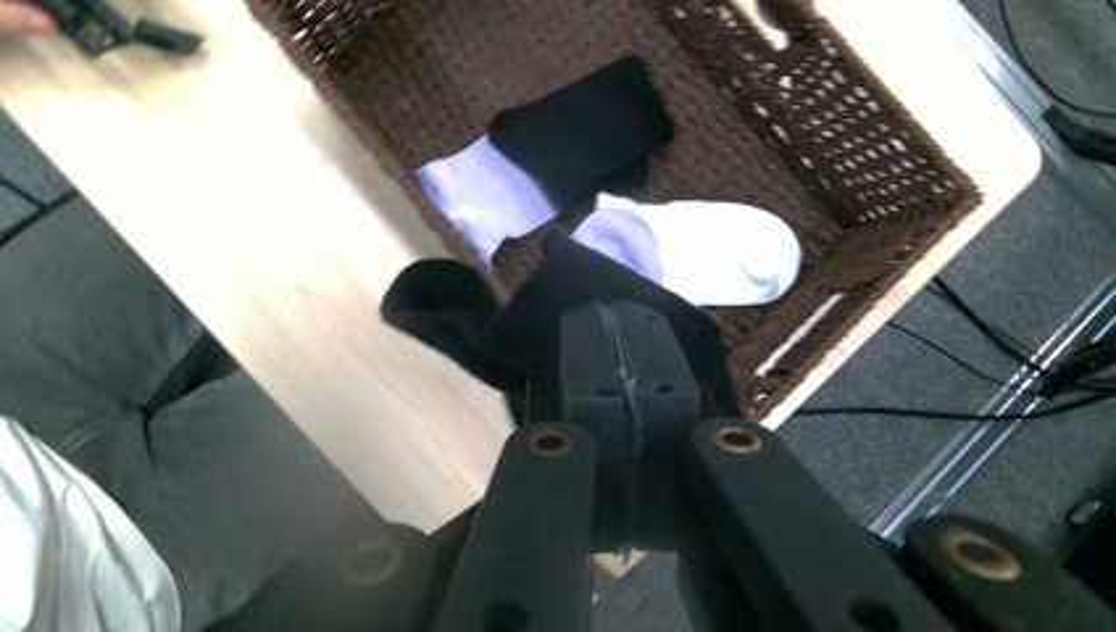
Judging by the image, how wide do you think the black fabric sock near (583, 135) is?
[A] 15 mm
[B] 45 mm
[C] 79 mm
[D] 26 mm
C
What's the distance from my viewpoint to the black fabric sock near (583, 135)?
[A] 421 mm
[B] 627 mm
A
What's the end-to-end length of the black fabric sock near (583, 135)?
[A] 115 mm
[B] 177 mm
A
